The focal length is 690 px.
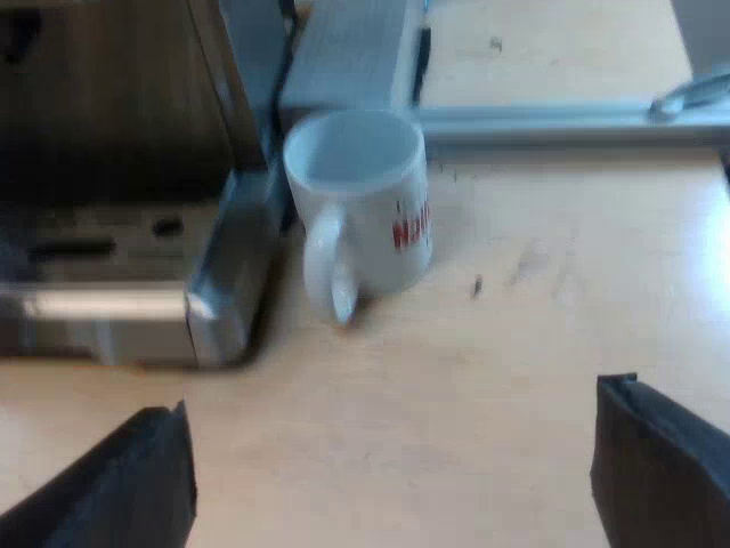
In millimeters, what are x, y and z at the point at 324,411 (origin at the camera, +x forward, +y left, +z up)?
(393, 29, -71)

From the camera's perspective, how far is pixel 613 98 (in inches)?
21.49

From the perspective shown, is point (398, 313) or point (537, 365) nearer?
point (537, 365)

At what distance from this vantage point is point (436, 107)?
0.56m

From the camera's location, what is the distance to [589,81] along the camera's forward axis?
566 millimetres

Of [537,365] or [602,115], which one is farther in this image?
[602,115]

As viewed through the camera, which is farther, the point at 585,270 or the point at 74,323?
the point at 585,270

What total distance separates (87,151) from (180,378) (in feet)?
0.56

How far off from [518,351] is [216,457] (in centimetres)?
18.0

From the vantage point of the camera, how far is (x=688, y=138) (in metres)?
0.49

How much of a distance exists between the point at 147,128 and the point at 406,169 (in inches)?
7.17

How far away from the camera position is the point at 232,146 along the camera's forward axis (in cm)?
45.6

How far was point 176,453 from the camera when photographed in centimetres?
10.0

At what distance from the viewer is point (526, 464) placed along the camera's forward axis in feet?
1.17

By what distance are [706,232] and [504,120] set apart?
0.532 ft

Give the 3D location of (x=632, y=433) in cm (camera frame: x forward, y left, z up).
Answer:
(9.4, -3.4, -2.0)

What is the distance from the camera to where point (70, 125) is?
1.493 ft

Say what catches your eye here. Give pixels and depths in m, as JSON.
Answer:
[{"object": "mug", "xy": [365, 206], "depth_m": 0.385}]
